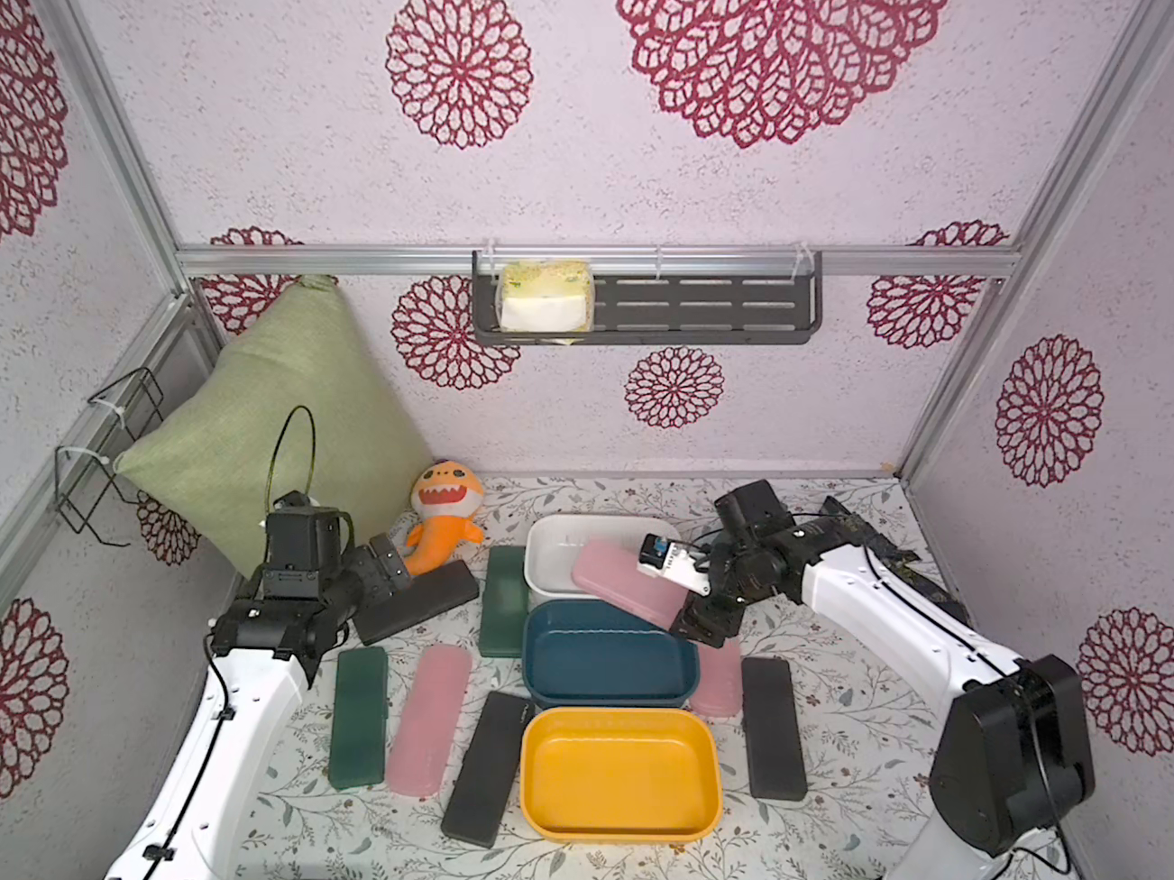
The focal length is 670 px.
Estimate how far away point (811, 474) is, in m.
1.271
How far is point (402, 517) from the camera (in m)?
1.181
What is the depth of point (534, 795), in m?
0.872
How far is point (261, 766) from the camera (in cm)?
48.7
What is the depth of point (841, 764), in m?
0.899
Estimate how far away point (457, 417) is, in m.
1.183
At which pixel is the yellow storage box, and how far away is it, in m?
(654, 772), 0.878 m
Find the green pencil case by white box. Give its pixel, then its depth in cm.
(506, 600), 105.5 cm
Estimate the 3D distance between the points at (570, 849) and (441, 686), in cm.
28.5
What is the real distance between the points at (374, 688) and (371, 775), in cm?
12.4
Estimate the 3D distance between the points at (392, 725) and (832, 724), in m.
0.614
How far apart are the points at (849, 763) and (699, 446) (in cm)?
60.1
